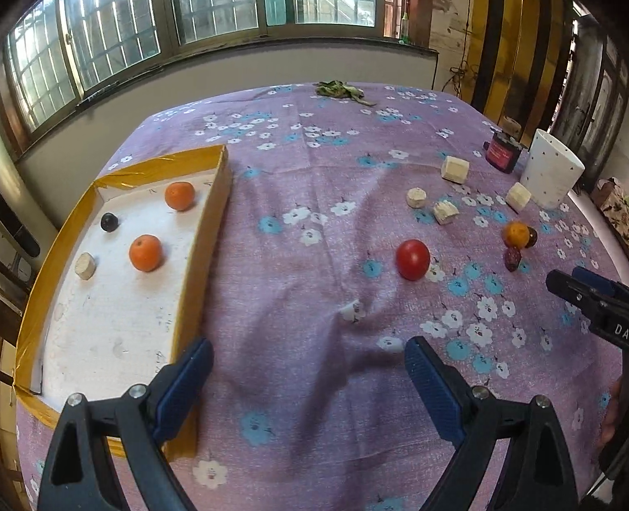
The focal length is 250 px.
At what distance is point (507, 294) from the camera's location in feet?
0.62

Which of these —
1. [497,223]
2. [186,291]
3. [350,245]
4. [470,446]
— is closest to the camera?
[470,446]

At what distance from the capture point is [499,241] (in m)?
0.23

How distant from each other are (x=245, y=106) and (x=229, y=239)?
383 mm

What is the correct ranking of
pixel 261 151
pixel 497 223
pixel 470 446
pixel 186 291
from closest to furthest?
1. pixel 470 446
2. pixel 186 291
3. pixel 497 223
4. pixel 261 151

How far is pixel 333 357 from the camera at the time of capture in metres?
0.16

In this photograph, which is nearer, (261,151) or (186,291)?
(186,291)

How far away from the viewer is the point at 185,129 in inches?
15.46

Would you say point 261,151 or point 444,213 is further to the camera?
point 261,151

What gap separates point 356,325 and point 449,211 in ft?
0.49

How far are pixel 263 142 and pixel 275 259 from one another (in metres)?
0.22

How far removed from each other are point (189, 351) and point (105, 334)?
163mm

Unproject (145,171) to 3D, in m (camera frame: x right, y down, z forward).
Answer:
(-0.230, -0.119, 0.277)

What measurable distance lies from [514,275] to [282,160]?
1.001ft

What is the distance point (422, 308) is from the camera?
7.24 inches

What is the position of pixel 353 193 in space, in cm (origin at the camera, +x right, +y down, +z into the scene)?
(4.2, -6.8, 26.6)

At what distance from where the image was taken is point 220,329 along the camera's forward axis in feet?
0.57

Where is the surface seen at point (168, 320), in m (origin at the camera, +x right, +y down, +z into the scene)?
(-0.120, 0.053, 0.178)

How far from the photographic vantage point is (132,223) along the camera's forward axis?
0.25 meters

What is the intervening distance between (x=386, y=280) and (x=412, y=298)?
0.085 feet

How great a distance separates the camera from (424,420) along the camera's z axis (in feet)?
0.43

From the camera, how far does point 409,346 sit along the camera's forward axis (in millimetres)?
107

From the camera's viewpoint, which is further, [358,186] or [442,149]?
[442,149]
